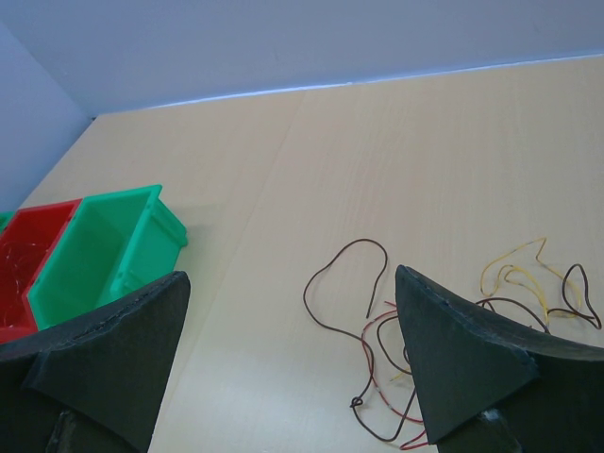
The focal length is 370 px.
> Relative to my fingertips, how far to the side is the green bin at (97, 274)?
left: 25.8 centimetres
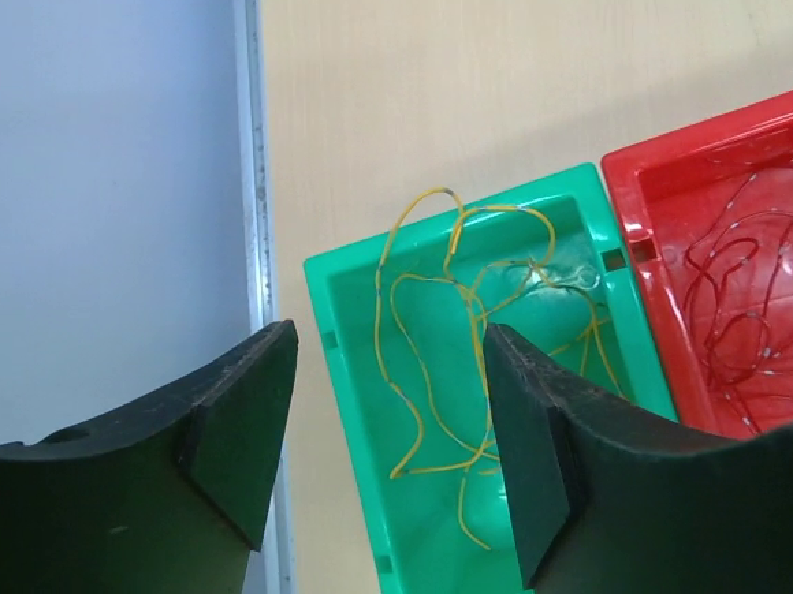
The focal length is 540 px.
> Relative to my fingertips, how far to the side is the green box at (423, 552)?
right: 1.1 centimetres
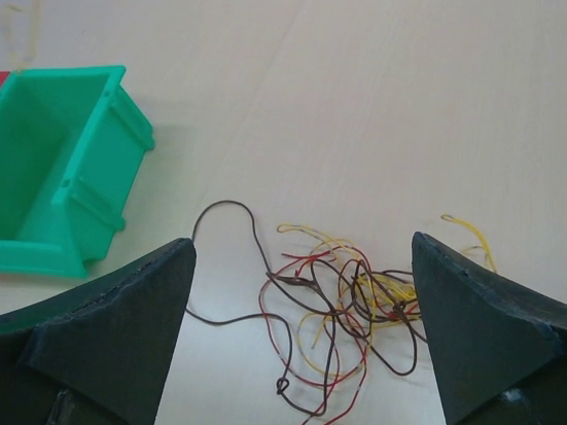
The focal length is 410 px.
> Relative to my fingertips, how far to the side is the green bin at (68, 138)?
left: 25.8 centimetres
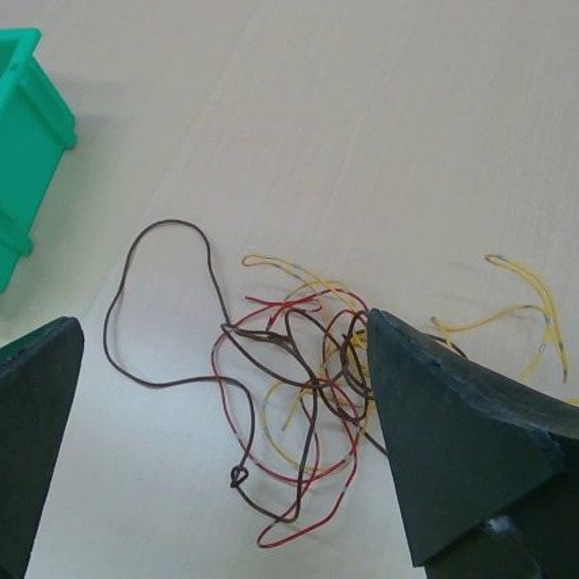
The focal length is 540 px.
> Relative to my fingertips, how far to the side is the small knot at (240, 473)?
right: 0.5 centimetres
